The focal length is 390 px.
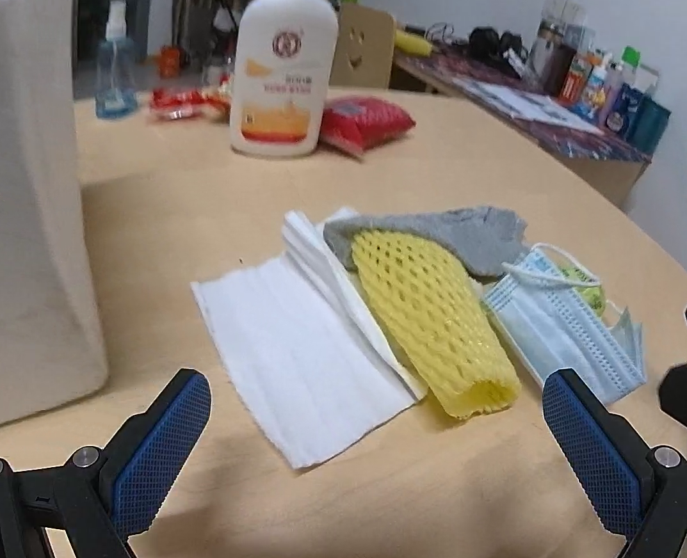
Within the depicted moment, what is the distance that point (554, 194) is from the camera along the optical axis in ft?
1.312

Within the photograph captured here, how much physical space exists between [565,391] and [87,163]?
0.364 metres

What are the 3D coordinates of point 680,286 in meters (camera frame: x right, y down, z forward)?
(0.366, 0.015, 0.315)

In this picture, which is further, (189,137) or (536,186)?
(536,186)

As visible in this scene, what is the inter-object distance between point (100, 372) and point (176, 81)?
3.058 metres

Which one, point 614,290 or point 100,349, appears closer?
point 100,349

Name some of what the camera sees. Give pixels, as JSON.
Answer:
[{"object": "yellow foam net", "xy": [431, 320]}]

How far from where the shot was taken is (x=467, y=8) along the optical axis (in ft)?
4.152

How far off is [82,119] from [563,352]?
1.584 ft

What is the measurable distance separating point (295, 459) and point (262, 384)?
0.038m

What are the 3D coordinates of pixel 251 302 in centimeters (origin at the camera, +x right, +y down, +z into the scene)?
(-4.9, 1.3, 20.7)

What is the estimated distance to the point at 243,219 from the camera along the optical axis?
0.262 meters

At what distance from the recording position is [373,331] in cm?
18.3

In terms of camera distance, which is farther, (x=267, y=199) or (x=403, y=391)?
(x=267, y=199)

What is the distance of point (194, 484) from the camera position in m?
0.134

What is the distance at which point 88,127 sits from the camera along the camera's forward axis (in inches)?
13.02

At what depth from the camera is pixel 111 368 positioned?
162mm

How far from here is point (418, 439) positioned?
0.166 metres
